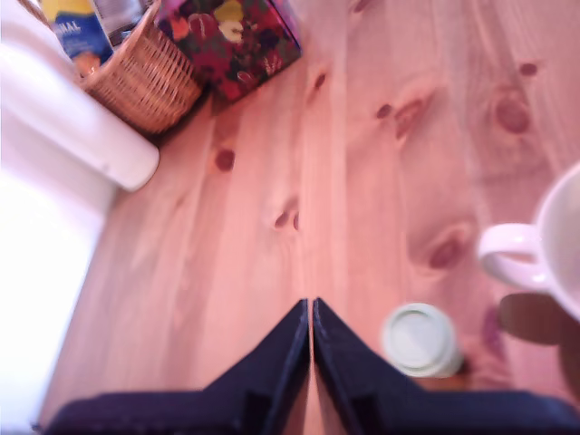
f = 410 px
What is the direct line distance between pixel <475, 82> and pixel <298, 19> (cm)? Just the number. 28.6
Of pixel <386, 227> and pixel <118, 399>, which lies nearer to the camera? pixel <118, 399>
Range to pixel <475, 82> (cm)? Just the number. 31.3
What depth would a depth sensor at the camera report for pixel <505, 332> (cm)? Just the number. 22.2
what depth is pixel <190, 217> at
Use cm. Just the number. 44.8
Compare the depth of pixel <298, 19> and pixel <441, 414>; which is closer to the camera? pixel <441, 414>
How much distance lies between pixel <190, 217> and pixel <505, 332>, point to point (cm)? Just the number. 32.6
